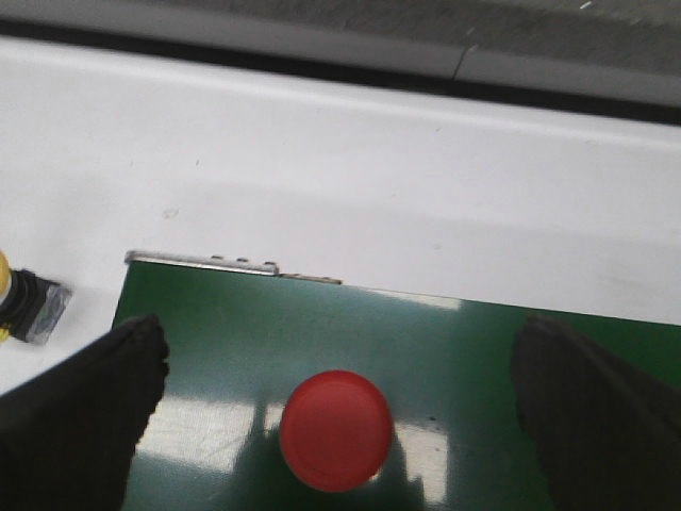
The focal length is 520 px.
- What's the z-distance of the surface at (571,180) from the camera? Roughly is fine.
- 36 cm.
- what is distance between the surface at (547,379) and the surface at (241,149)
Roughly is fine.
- 30 cm.
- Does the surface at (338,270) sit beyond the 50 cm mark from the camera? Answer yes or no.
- No.
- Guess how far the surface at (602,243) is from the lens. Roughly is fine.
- 34 cm.
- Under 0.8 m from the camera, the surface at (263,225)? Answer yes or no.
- Yes.
